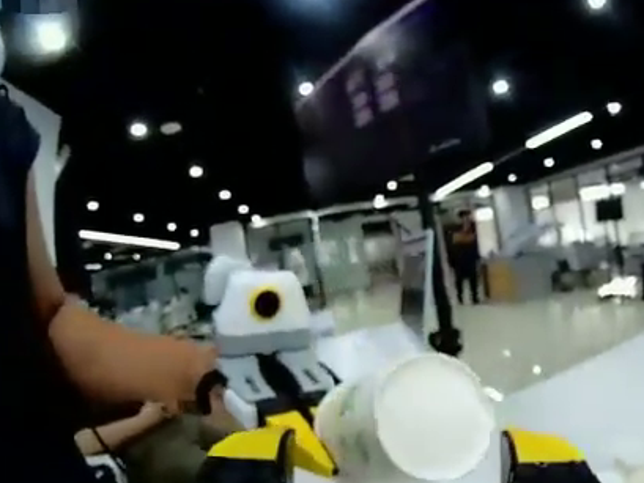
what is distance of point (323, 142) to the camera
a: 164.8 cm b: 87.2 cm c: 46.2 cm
b: 87.2 cm
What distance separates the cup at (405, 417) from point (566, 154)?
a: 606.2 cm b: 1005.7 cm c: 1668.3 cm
a: 606.2 cm
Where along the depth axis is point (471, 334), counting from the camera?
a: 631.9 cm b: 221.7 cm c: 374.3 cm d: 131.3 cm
c: 374.3 cm
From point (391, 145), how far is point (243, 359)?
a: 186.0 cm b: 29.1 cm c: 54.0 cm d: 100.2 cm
c: 54.0 cm
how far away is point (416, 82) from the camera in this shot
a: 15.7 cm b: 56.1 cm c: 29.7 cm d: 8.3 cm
b: 56.1 cm
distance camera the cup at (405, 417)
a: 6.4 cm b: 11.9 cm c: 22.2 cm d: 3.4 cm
b: 11.9 cm
